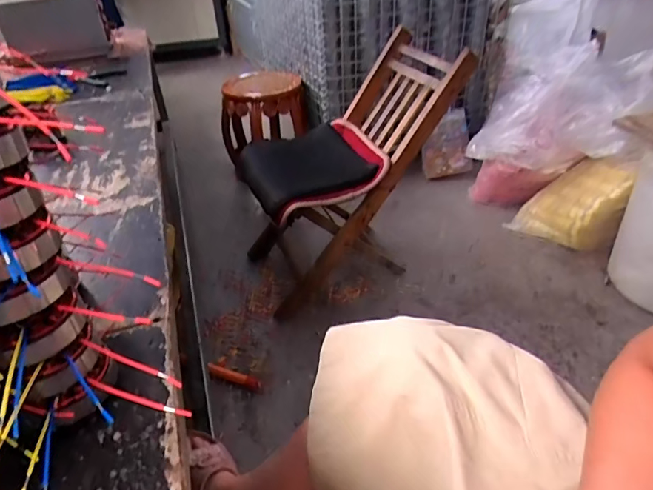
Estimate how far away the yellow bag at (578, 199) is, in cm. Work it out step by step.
Edge pixels: (503, 224), (619, 224)
Actual span ≈ 36.2 cm
Apparent span = 619 - 503 = 116 px
Focal length ≈ 460 px
Distance from the camera = focal length × actual span / apparent span = 460 × 36.2 / 116 = 143.6 cm
